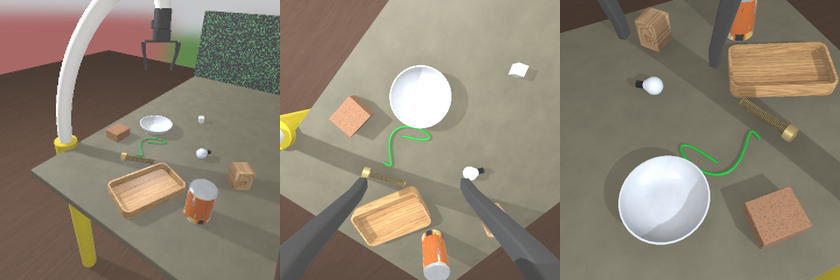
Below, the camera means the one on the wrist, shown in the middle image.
est. distance the bowl @ (420, 96) to the block @ (518, 70): 24 centimetres
the bolt @ (379, 175) behind the box @ (351, 115) (depth): 8 centimetres
3D dist the box @ (351, 115) to the bolt @ (379, 175): 19 centimetres
camera depth of the tray @ (391, 216): 52 centimetres
the can @ (435, 256) depth from viewpoint: 47 centimetres
farther one between the block @ (518, 70) and the bulb @ (472, 172): The bulb
lens-to-bowl @ (420, 96) distance: 40 centimetres
distance the tray @ (391, 216) to the bulb @ (472, 172): 30 centimetres
